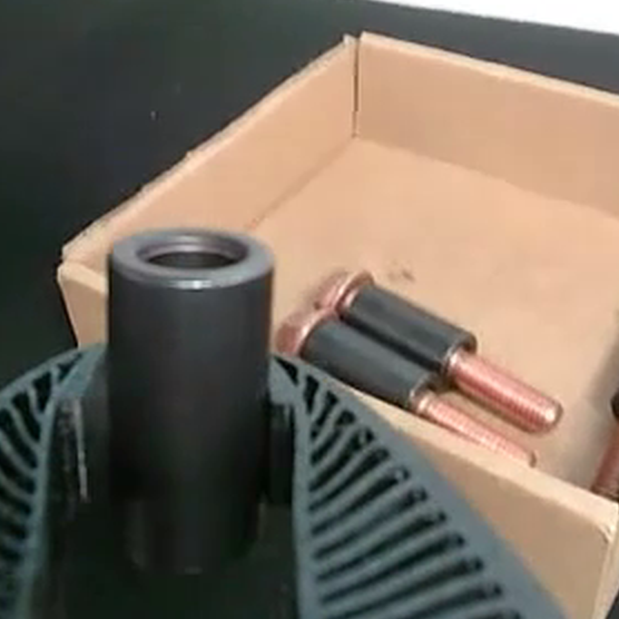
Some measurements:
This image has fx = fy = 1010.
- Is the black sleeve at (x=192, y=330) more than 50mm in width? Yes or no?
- no
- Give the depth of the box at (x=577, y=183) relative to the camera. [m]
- ~0.332m
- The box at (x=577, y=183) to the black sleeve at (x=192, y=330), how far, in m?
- ~0.250m
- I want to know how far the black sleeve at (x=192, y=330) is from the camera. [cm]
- ~11.5cm
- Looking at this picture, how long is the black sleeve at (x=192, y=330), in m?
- ~0.042m
